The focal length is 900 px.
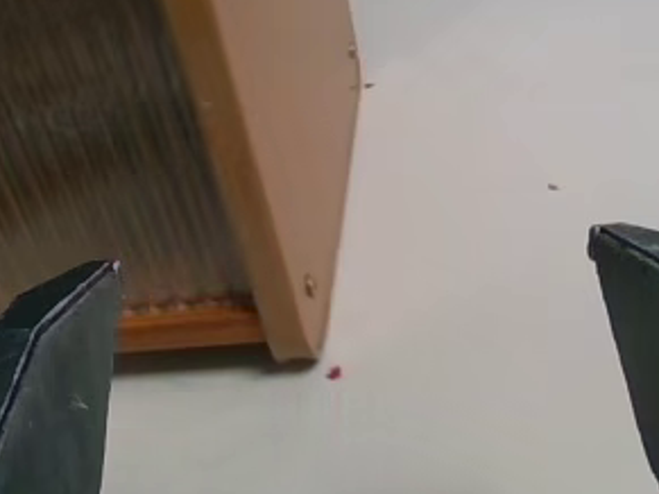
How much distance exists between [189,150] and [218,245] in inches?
0.97

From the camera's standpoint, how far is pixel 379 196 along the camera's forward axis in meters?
0.257

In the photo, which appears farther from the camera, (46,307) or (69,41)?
(69,41)

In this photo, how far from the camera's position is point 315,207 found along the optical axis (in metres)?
0.221

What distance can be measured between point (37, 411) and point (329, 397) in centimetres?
12.6

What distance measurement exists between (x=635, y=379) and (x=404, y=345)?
0.111 m

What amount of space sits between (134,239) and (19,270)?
0.102ft

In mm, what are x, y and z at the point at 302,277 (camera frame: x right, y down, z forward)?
(-6, 7, 201)

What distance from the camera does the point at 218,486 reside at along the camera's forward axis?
0.610ft

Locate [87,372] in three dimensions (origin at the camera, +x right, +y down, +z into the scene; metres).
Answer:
(-0.025, 0.013, 0.092)

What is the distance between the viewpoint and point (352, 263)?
23.7cm

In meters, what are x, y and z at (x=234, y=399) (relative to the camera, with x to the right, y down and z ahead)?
(-0.022, 0.035, 0.205)

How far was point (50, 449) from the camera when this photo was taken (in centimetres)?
8.0

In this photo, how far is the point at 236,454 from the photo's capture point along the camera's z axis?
0.193 meters

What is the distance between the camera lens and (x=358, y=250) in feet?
0.790

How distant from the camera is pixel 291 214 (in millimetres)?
198

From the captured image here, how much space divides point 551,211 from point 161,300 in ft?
0.338

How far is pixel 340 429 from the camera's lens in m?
0.192

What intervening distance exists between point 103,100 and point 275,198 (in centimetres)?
4.0
